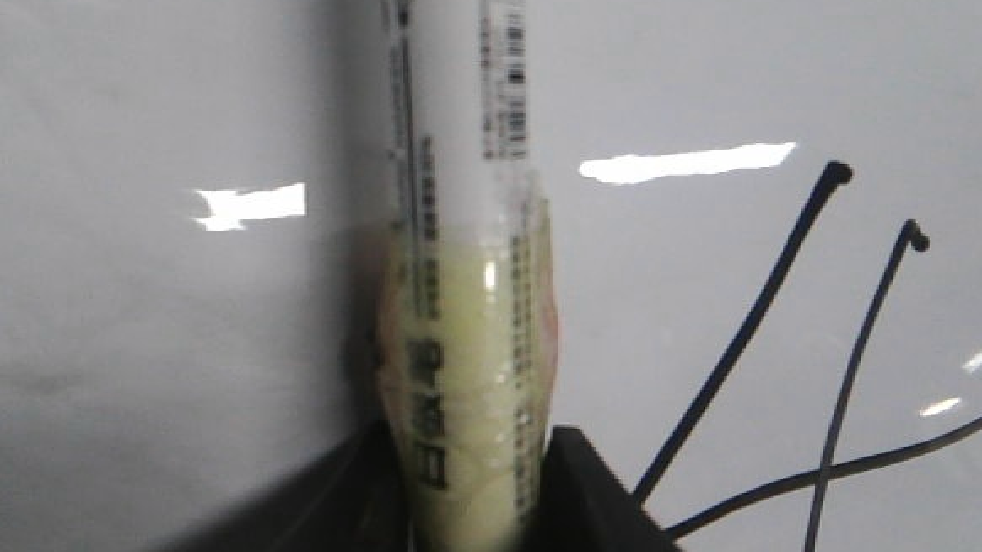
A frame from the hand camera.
(1) What's the planar correction from the current tool axis to the marker?
A. 0.0 cm to the left; 3.2 cm up
B. 0.0 cm to the left; 3.2 cm down
Solution: A. 0.0 cm to the left; 3.2 cm up
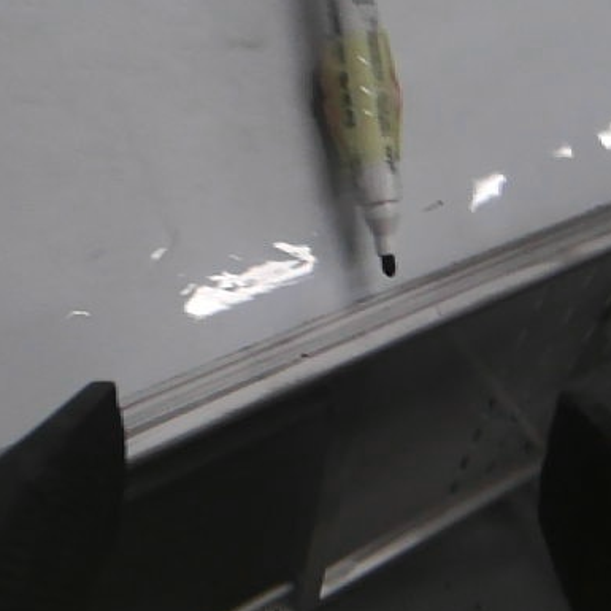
(2) What's the planar correction from the current tool axis to the marker at pixel 359,84?
A. 0.9 cm to the right; 2.3 cm down
B. 0.9 cm to the right; 2.3 cm up
Solution: B. 0.9 cm to the right; 2.3 cm up
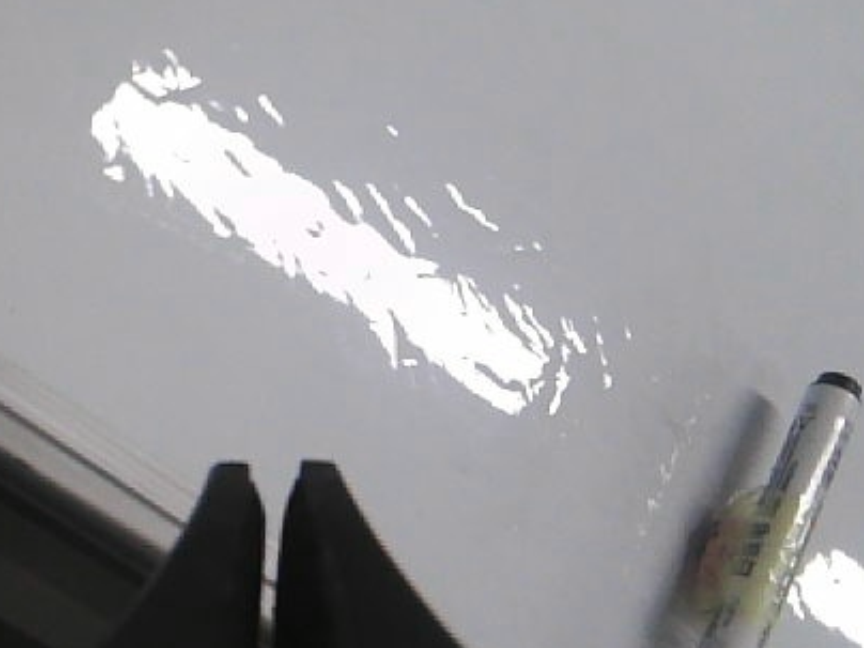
(3) What's the planar correction from the current tool axis to the marker?
A. 14.5 cm to the left; 12.6 cm down
B. 14.5 cm to the right; 12.6 cm up
C. 14.5 cm to the left; 12.6 cm up
D. 14.5 cm to the right; 12.6 cm down
Solution: D. 14.5 cm to the right; 12.6 cm down
